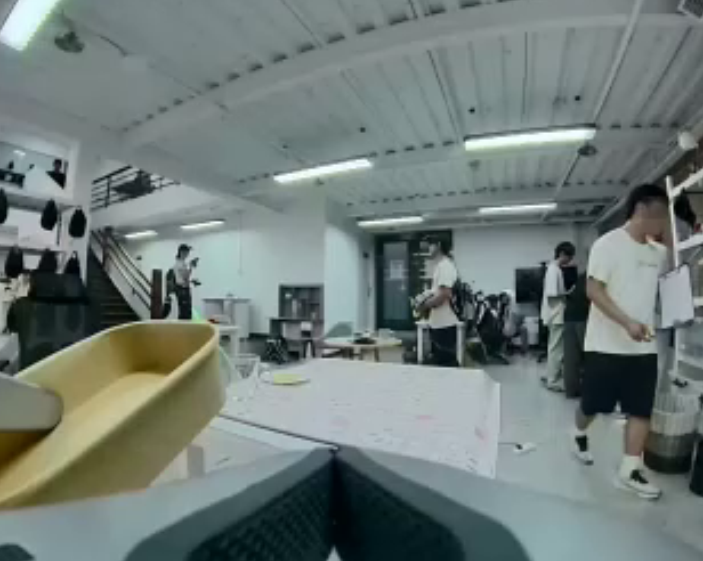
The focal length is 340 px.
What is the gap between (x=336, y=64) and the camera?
230.6cm

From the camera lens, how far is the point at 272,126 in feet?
11.846

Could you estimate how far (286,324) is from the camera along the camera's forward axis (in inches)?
220.85

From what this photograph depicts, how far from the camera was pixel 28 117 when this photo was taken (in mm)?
2393

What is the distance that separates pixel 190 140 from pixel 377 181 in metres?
2.810

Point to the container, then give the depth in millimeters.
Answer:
(69, 402), 181 millimeters

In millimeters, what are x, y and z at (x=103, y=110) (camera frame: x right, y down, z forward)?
(-2577, -1787, 2895)

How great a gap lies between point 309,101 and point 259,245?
10.068ft

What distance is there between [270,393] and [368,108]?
3195mm

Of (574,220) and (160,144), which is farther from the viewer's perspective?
(574,220)

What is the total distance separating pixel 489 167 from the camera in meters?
4.688

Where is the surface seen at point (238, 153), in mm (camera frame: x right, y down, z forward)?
(-1495, -1691, 4288)

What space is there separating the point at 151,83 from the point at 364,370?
10.276 ft

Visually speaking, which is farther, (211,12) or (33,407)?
(211,12)

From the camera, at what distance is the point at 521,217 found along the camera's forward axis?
5.517 meters

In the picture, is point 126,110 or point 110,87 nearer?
point 110,87

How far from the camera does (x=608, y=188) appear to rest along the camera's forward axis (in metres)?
4.917

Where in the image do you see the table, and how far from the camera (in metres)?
(386, 397), 0.855 metres

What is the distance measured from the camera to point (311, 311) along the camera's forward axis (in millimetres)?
5416
